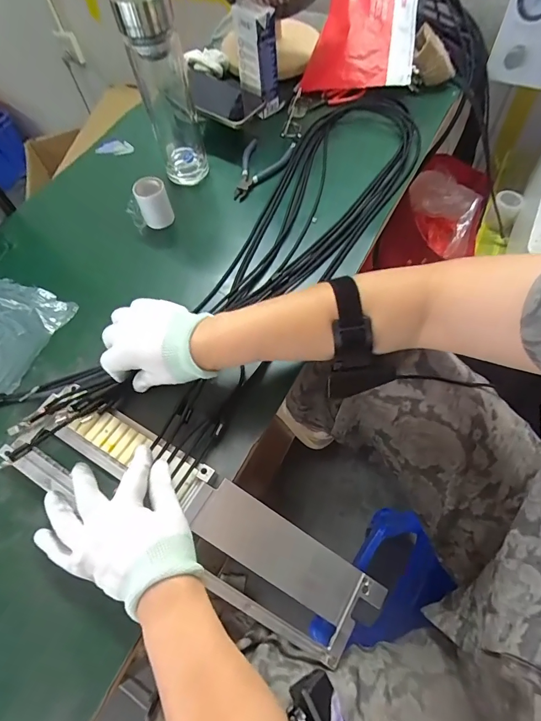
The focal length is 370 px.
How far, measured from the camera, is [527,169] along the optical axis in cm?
80.5

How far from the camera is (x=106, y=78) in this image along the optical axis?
4.833ft

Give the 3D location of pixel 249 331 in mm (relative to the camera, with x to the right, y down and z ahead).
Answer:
(-20, -25, 357)

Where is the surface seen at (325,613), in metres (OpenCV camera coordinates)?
(0.053, 0.245, 0.341)

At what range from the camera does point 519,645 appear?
220 mm

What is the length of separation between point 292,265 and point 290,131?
27.8 centimetres

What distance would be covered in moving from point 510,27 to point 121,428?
0.855 meters

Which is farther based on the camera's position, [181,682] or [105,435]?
[105,435]

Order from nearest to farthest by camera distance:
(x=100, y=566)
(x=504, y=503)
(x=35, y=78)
(x=100, y=566) → (x=504, y=503) → (x=35, y=78)

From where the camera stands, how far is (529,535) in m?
0.281

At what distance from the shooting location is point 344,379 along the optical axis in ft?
1.195

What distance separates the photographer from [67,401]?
1.327 ft

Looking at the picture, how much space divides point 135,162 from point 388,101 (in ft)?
1.407

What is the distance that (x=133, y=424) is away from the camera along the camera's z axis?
1.298ft

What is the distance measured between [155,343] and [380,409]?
24.6cm

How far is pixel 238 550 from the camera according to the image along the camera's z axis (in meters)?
0.340

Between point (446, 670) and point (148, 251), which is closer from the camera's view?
point (446, 670)

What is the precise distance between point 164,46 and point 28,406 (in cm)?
45.1

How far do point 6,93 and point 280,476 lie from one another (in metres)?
1.984

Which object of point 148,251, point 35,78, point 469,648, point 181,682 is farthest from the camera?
point 35,78

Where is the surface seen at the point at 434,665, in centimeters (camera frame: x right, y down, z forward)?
(16.8, 31.5, 35.8)

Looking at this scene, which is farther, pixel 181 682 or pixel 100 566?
pixel 100 566

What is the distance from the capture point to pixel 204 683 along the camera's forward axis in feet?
0.784
